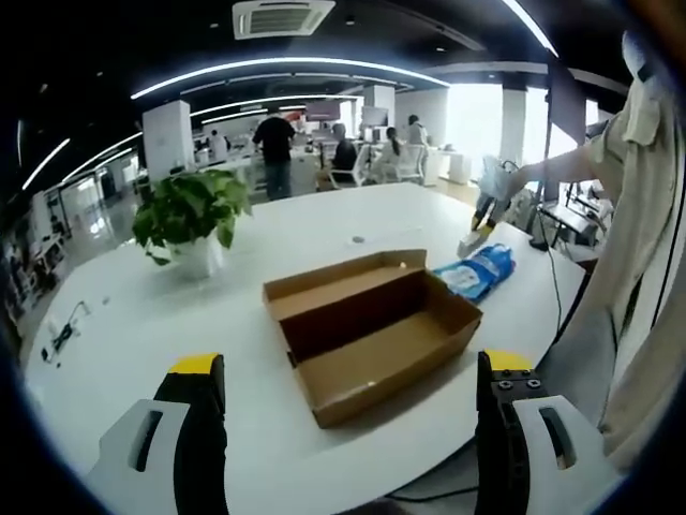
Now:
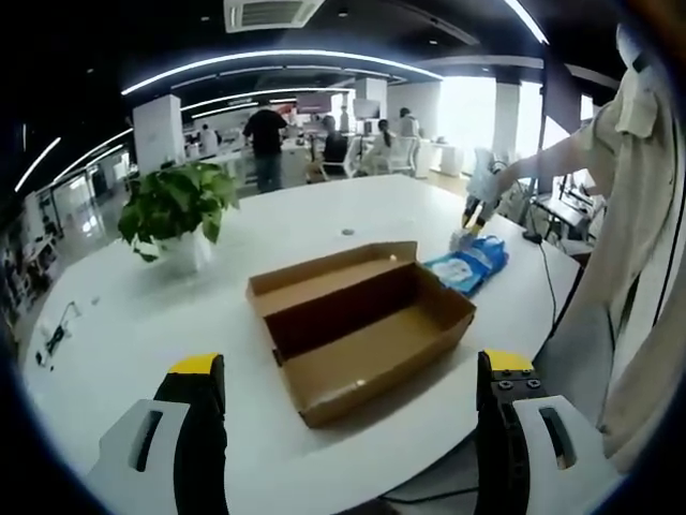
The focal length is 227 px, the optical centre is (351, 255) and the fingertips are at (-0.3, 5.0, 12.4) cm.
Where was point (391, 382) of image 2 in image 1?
[401, 383]
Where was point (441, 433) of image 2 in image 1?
[447, 434]
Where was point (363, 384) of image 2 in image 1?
[374, 385]
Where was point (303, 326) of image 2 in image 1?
[317, 330]
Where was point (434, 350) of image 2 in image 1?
[442, 354]
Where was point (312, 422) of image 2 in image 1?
[324, 422]
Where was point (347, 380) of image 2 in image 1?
[359, 382]
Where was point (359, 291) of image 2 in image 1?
[370, 297]
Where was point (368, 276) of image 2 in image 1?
[379, 282]
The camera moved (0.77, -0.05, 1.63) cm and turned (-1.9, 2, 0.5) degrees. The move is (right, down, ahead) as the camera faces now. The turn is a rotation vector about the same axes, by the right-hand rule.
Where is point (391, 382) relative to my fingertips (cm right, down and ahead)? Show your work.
Same point in image 1: (401, 383)
Lens distortion: too large to triangulate
Depth ≈ 26.6 cm
Right of the camera ≈ 5.4 cm
Down from the camera ≈ 17.0 cm
From the fingertips = (right, down, depth) - fingertips = (5.4, 17.0, 26.6) - (-0.3, 5.0, 12.4) = (5.7, 12.0, 14.2) cm
Between the fingers? no
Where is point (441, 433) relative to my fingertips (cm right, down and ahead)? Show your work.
Same point in image 1: (447, 434)
Lens distortion: too large to triangulate
Depth ≈ 22.1 cm
Right of the camera ≈ 12.3 cm
Down from the camera ≈ 24.5 cm
From the fingertips = (right, down, depth) - fingertips = (12.3, 24.5, 22.1) - (-0.3, 5.0, 12.4) = (12.6, 19.5, 9.7) cm
Between the fingers? no
